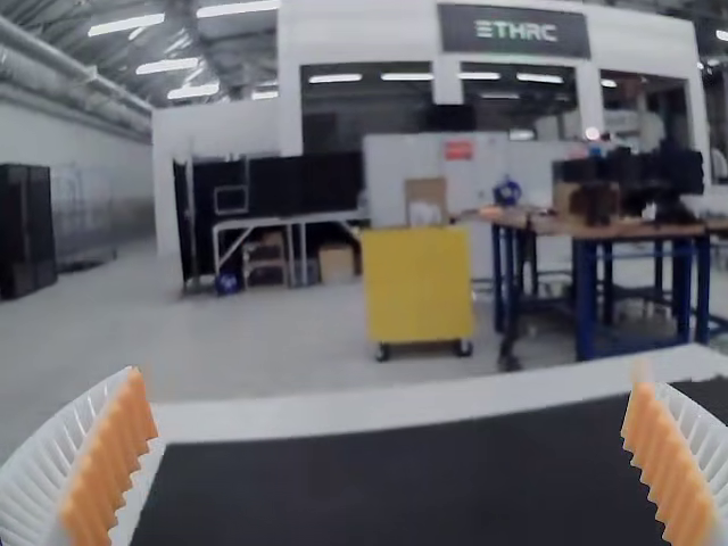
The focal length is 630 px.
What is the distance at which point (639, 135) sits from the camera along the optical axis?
700.4 centimetres

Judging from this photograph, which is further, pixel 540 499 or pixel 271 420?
pixel 271 420

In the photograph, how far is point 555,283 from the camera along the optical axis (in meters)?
5.67

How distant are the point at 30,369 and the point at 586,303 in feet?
12.49

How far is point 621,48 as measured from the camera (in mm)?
6866

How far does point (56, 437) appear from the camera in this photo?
9.5 centimetres

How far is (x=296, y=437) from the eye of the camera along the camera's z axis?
3.004 ft

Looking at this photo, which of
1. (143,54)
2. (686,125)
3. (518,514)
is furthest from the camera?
(143,54)

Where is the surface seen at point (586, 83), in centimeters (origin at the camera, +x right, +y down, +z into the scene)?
(232.8, -241.1, 687.6)

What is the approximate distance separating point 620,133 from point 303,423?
23.056 ft

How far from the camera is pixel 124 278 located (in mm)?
7500

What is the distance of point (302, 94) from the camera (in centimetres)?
685.5

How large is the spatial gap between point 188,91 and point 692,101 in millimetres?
7148

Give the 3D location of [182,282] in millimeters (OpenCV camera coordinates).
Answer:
(-2517, -21, 7186)

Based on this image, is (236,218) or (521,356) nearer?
(521,356)

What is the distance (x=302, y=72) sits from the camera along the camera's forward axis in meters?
6.82

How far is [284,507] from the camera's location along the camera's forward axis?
0.69 m

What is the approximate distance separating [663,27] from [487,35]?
2450mm

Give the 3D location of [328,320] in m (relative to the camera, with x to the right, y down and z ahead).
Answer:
(-0.547, 0.304, 5.340)

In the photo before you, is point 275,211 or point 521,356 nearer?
point 521,356

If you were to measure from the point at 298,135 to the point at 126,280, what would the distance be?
290.4 centimetres

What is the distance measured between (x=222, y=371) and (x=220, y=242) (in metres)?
3.27

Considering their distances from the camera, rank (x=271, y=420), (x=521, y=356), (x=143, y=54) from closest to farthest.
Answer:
(x=271, y=420), (x=521, y=356), (x=143, y=54)
